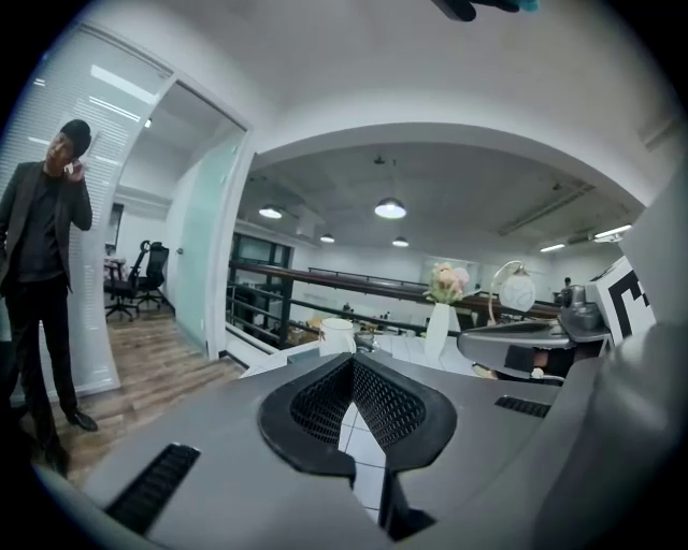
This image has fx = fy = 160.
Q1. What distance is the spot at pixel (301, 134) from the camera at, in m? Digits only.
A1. 1.14

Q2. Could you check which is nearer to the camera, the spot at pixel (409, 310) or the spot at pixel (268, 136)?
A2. spot at pixel (268, 136)

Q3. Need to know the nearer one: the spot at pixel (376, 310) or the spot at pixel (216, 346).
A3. spot at pixel (216, 346)

